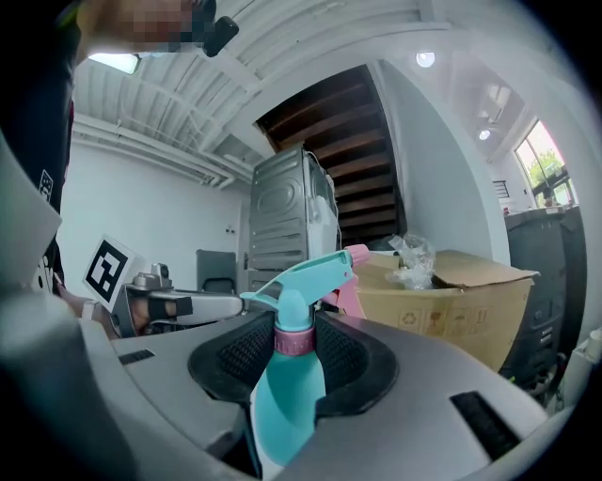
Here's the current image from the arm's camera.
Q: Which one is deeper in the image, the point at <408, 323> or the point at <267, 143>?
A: the point at <267, 143>
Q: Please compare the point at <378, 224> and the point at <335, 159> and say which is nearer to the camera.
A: the point at <335, 159>
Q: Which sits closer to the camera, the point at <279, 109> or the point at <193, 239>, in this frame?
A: the point at <279, 109>
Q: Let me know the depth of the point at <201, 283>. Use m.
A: roughly 1.63 meters
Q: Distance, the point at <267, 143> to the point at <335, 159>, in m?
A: roughly 0.83 meters
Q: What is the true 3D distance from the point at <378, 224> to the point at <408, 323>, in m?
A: roughly 2.03 meters
